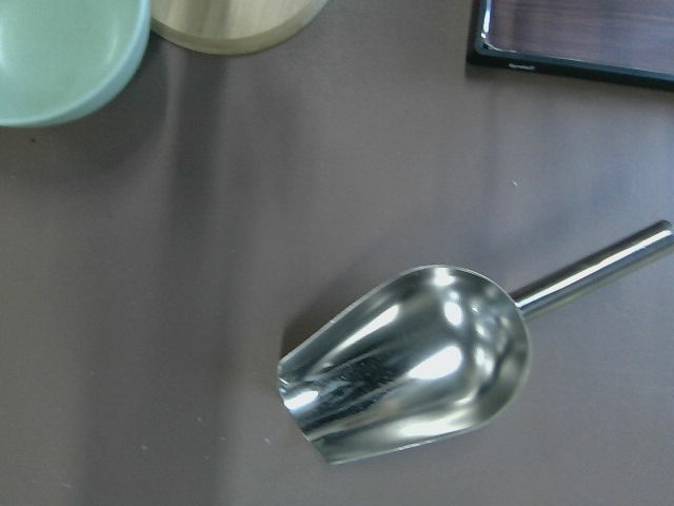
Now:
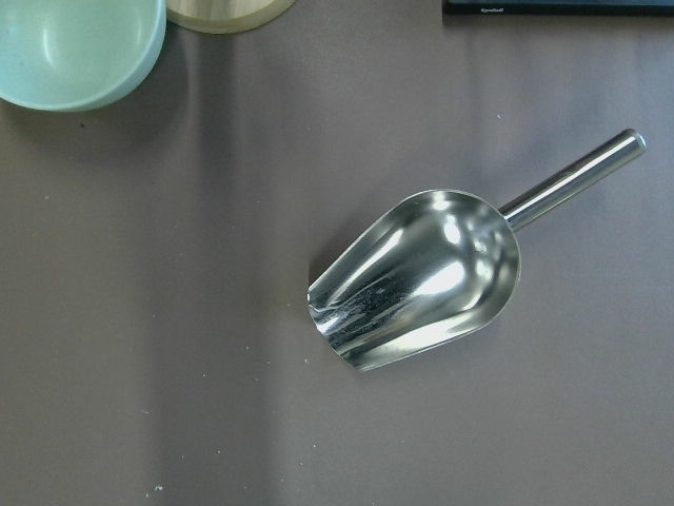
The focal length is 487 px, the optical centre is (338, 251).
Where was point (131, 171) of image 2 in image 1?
[87, 198]
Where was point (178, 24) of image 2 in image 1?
[163, 37]
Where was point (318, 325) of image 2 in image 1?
[286, 400]
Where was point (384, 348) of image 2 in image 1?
[362, 438]
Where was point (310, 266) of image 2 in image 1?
[284, 330]
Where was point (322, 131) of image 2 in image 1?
[316, 177]
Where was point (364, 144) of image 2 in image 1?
[363, 198]
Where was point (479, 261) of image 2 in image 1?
[480, 348]
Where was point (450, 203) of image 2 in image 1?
[454, 280]
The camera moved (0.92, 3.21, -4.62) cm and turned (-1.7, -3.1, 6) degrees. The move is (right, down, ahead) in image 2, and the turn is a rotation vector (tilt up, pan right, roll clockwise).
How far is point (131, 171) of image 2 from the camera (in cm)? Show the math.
Same point in image 1: (87, 198)
Lens distortion: small
Corrected for the turn = (87, 198) rotated by (1.7, 3.1, -6) degrees = (114, 210)
Shift in y = 210 - 171 = 39 px
Pixels from centre = 210 - 251 = -41 px
Depth = (focal length * move down - pixels from centre * move ahead) / shift = (487 * 3.21 - (-41) * (-4.62)) / 39 = (1563.27 - 189.42) / 39 = 1373.85 / 39 = 35.2 cm
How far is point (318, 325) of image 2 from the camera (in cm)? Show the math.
Same point in image 1: (286, 400)
Lens distortion: small
Corrected for the turn = (286, 400) rotated by (1.7, 3.1, -6) degrees = (328, 387)
Shift in y = 387 - 325 = 62 px
Pixels from centre = 387 - 251 = 136 px
Depth = (focal length * move down - pixels from centre * move ahead) / shift = (487 * 3.21 - 136 * (-4.62)) / 62 = (1563.27 - (-628.32)) / 62 = 2191.59 / 62 = 35.3 cm
